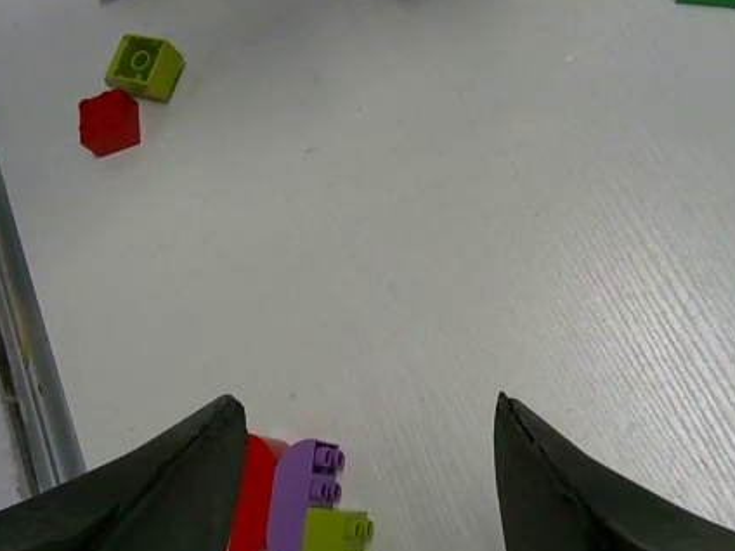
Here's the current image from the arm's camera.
If the red lego at (x=110, y=115) were turned to face the small green brick at (x=337, y=534), would it be facing to the right or left in the photo? Answer: right
If the arm swaps the places of the small green brick at (x=337, y=534) and the red lego at (x=110, y=115), which way does the small green brick at (x=337, y=534) travel in the image, right or left? Answer: left
Which of the small green brick at (x=337, y=534) or the red lego at (x=110, y=115) has the larger y coordinate if y increases upward in the image? Answer: the red lego
